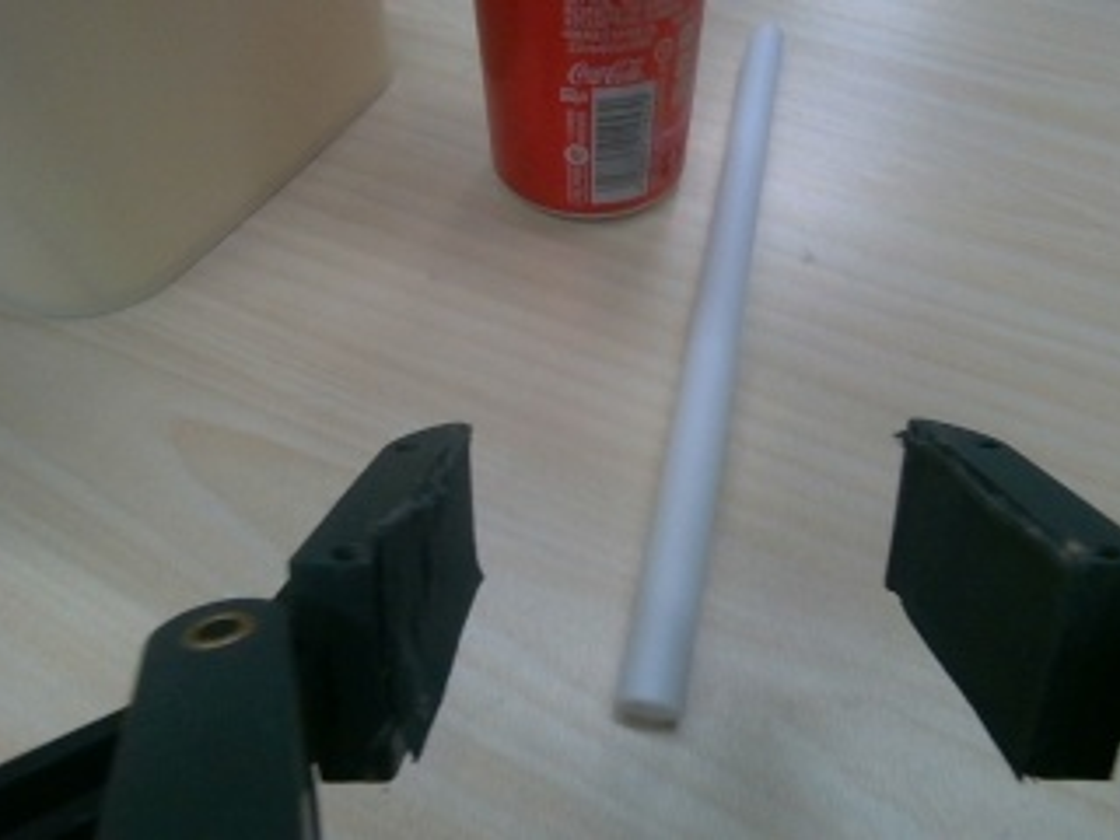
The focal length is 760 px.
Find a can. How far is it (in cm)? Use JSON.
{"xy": [586, 61], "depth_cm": 17.2}
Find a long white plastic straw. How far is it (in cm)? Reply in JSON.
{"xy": [663, 624], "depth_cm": 14.9}
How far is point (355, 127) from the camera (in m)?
0.236
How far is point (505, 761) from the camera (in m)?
0.140
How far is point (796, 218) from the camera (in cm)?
22.1
